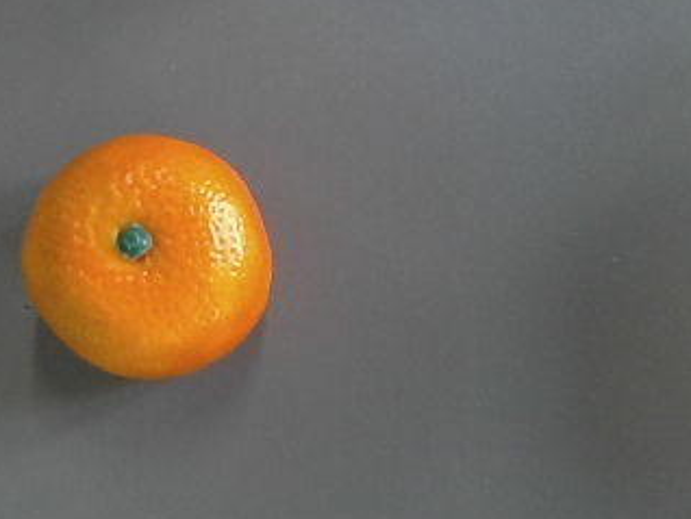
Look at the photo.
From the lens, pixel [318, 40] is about 328 mm away.
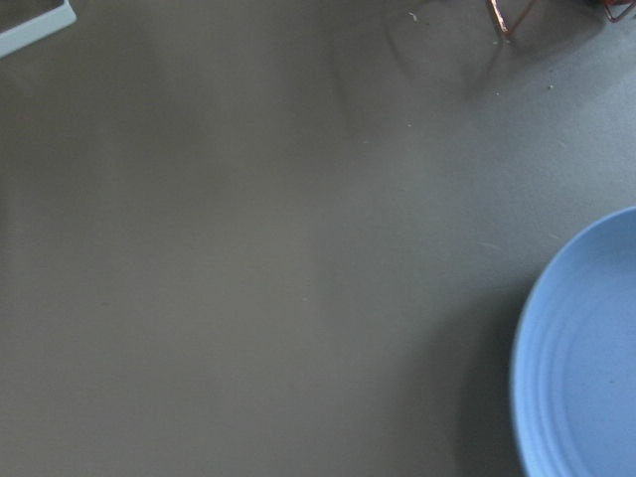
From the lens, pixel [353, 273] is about 269 mm away.
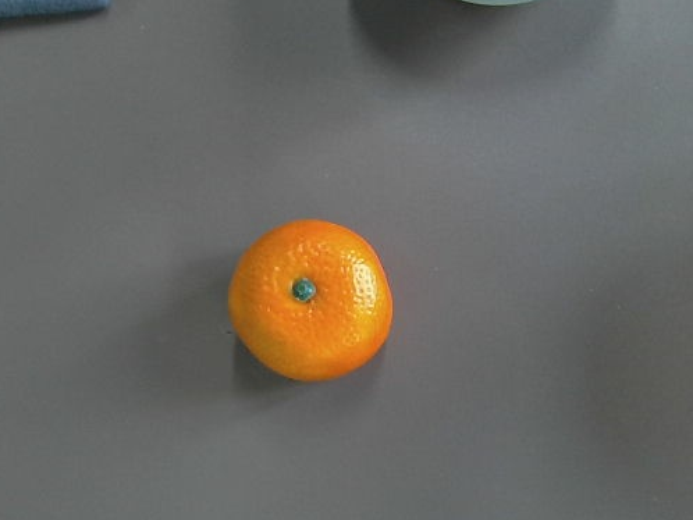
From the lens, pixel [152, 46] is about 344 mm away.
